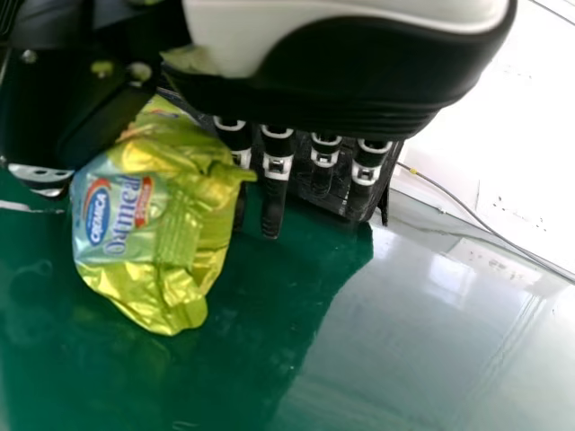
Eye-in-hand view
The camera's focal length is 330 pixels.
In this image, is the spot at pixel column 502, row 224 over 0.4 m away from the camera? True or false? True
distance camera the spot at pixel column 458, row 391 0.106 m
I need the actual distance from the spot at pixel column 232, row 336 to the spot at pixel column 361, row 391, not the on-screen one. 0.046 m
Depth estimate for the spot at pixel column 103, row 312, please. 0.082 m
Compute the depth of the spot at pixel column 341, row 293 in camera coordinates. 0.156 m
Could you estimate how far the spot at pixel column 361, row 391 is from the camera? 0.094 m
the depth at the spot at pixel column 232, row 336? 0.098 m
